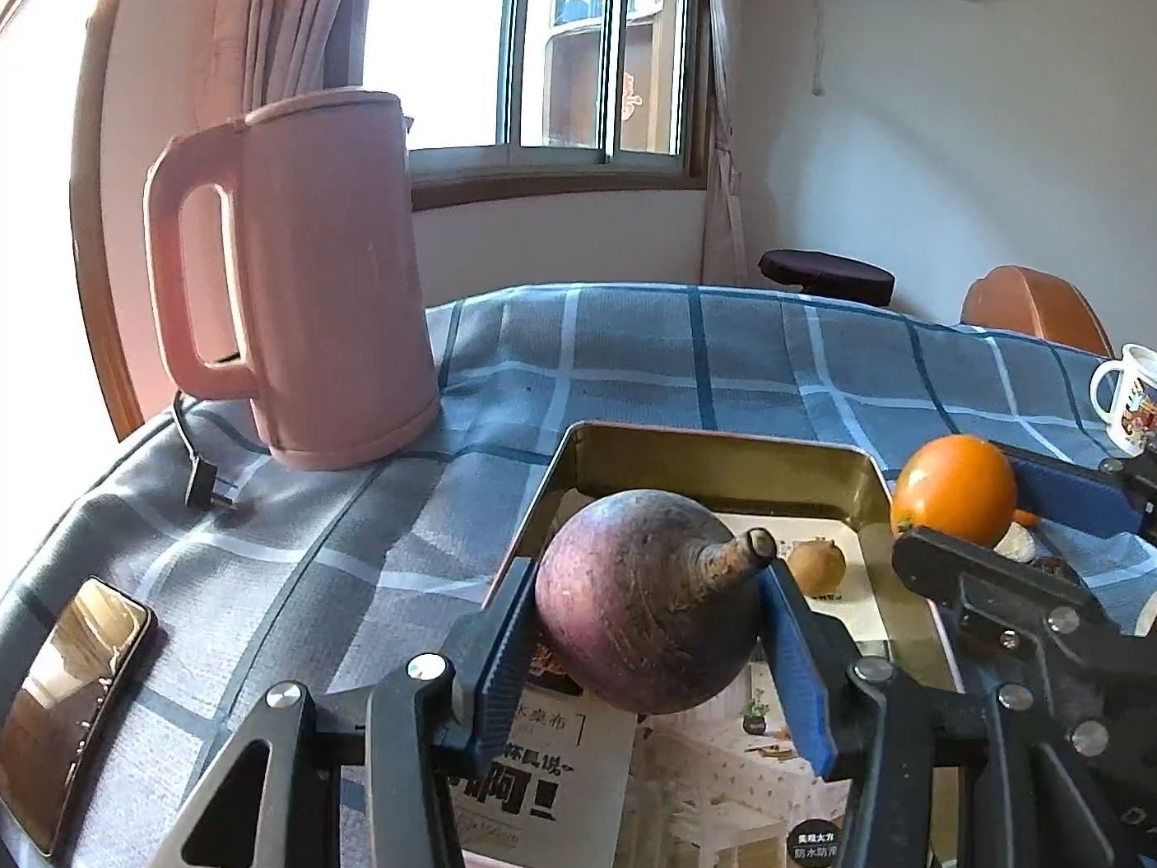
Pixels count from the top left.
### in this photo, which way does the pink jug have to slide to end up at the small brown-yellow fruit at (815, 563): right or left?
right

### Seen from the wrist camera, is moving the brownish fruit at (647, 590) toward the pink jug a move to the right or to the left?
left

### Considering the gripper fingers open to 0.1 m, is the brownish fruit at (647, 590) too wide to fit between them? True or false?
false

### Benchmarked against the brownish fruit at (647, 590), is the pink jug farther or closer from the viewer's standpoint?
farther

